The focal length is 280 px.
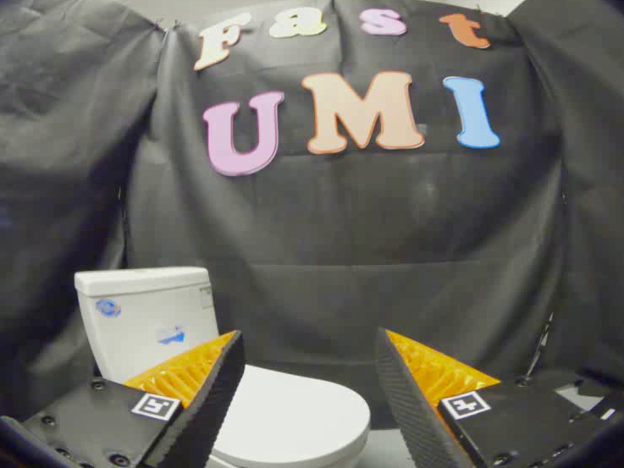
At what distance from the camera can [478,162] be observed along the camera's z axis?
736 mm

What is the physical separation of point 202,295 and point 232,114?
2.206 feet

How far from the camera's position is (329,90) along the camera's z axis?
757 millimetres

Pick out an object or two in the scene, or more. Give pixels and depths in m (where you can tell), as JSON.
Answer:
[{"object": "tank", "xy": [146, 318], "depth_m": 0.501}, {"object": "toilet lid", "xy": [289, 421]}]

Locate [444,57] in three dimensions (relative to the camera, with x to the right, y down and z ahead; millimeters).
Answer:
(476, -729, 714)

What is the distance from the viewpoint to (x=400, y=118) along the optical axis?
74.0 cm

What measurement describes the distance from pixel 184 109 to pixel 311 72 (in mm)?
504

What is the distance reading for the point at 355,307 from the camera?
2.636 ft

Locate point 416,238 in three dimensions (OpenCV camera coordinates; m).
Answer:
(0.313, 0.015, 0.788)

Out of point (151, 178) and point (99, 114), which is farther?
point (151, 178)

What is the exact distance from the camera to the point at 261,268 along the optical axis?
84.2cm

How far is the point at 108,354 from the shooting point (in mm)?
394

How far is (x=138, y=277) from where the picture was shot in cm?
50.2

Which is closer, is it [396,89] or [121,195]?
[396,89]

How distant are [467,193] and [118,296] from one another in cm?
96.5

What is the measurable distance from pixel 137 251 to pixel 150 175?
32.4 cm

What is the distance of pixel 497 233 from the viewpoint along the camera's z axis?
29.88 inches
